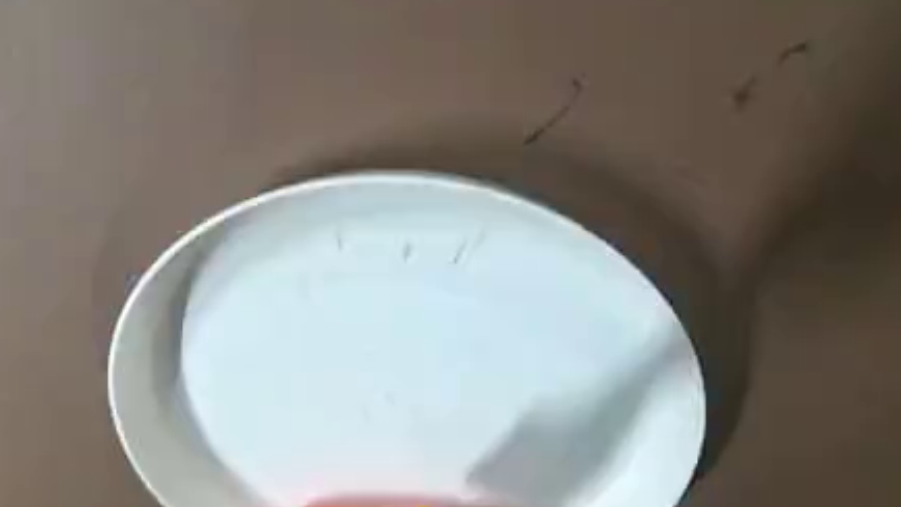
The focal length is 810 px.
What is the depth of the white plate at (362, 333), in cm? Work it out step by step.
Real span ≈ 18.0 cm
Opposite edges: (111, 357), (702, 395)
Span in the image = √((702 - 111)² + (395 - 357)²) = 592 px
Distance = focal length × real span / span in the image = 810 × 18.0 / 592 = 24.6 cm
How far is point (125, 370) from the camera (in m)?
0.252
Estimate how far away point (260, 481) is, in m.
0.287
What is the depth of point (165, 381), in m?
0.260
